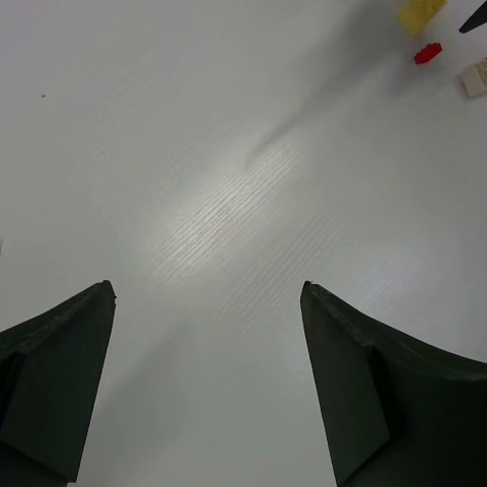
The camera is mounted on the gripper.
### Which way must you shift to be aligned with the red lego at (428, 53): left or right? Answer in a sentence.
The side of the gripper that the red lego at (428, 53) is on is the right.

### How far in front of the tool tip does the red lego at (428, 53) sit along the gripper's axis, ignoring sideways offset? Answer in a sentence.
The forward distance from the fingertips along the gripper's axis to the red lego at (428, 53) is 0.358 m.

